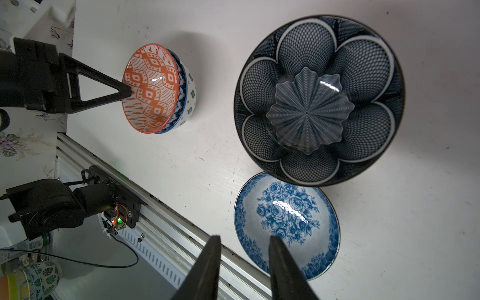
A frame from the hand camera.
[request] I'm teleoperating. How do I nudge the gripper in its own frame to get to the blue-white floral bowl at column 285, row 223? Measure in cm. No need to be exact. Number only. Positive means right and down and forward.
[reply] 6, 10, 10
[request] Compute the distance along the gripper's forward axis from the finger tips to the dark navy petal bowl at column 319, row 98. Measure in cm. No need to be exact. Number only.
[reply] 10
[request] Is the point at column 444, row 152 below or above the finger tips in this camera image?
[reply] Above.
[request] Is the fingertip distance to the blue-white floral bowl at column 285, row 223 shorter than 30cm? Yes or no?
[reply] Yes.
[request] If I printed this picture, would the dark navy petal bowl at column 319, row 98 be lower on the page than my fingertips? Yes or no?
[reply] No.
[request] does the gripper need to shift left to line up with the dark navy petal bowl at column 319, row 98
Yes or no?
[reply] No.
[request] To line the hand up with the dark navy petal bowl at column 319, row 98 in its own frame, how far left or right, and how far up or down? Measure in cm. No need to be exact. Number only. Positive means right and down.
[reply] 7, -6
